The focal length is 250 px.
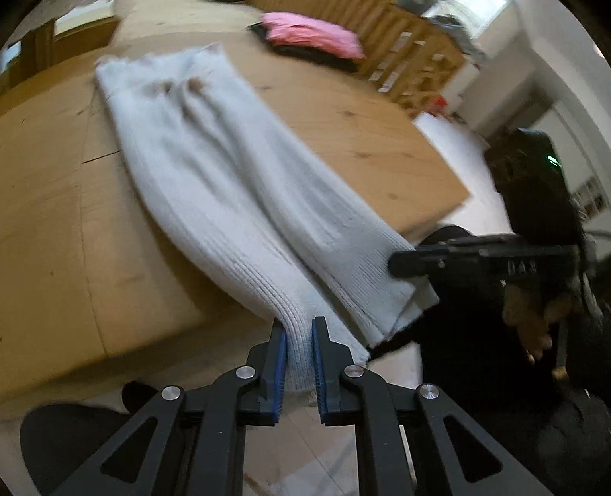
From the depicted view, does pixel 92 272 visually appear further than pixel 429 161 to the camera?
No

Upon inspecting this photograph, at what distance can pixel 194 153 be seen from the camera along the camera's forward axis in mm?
180

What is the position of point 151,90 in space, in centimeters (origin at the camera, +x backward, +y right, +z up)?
(-21.9, -19.5, 20.8)

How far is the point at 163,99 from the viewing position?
218 millimetres

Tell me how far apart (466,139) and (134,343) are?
13.143ft

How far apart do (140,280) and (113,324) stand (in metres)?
0.040

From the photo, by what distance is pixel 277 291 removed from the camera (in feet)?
0.401

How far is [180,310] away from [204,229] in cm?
5.7

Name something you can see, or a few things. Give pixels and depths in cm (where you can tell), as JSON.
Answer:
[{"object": "wooden table", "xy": [37, 213]}, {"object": "white ribbed knit garment", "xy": [224, 181], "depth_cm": 17.6}]

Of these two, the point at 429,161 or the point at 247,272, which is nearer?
the point at 247,272

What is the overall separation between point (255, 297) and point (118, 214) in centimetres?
14.5

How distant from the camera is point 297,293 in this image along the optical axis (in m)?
0.128

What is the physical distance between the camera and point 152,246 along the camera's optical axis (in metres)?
0.157

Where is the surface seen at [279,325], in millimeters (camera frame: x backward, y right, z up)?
(-113, -13, -37)

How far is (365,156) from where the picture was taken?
334 mm

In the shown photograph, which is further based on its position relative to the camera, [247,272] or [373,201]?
[373,201]

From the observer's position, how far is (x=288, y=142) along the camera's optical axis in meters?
0.224

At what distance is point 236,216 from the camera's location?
16.5 centimetres
